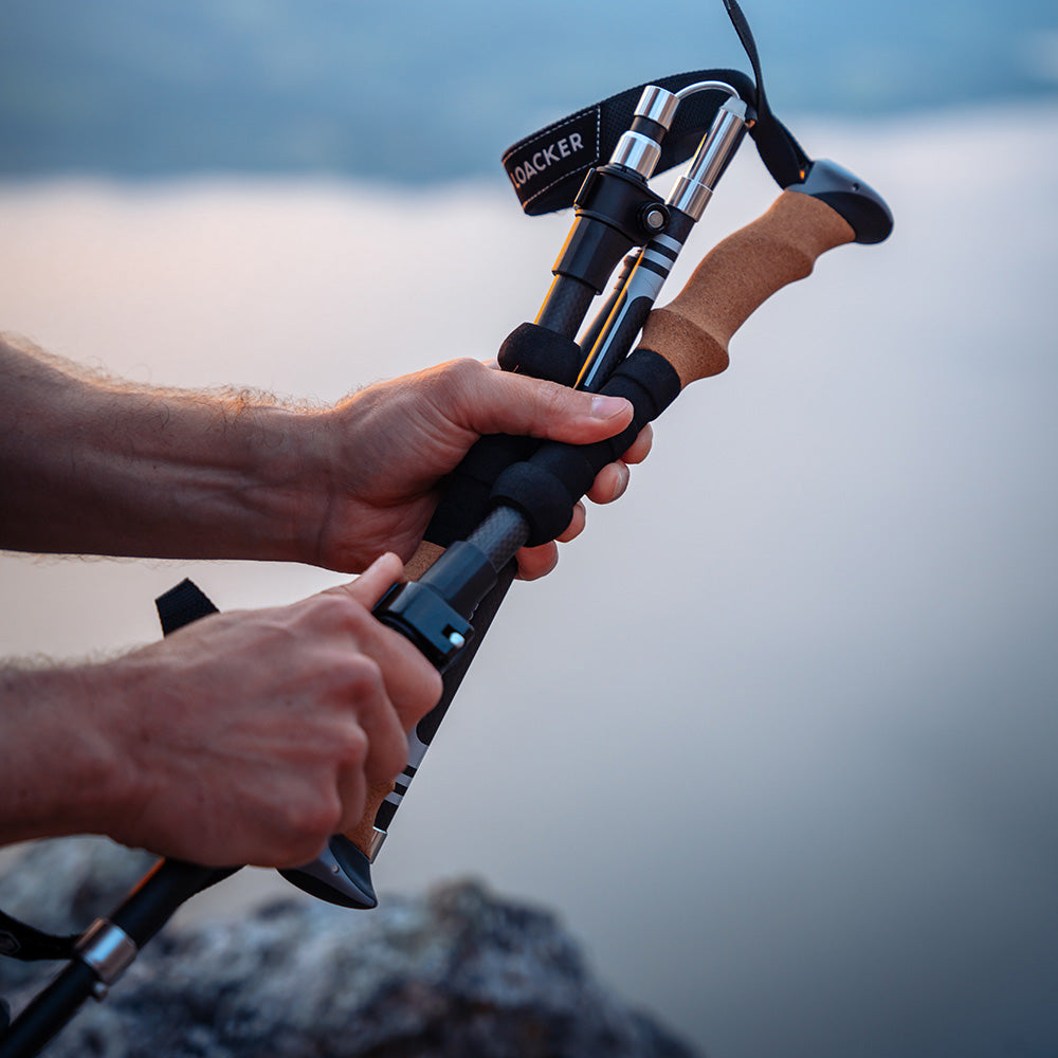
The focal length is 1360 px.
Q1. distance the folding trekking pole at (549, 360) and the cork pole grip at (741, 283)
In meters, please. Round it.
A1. 0.10

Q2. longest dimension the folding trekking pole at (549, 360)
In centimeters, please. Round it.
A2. 39

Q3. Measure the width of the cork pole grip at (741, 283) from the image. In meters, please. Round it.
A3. 0.03

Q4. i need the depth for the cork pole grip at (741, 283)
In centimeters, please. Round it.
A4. 62

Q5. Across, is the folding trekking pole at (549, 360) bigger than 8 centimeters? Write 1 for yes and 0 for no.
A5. 0

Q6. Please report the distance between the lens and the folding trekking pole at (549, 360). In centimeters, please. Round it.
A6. 59

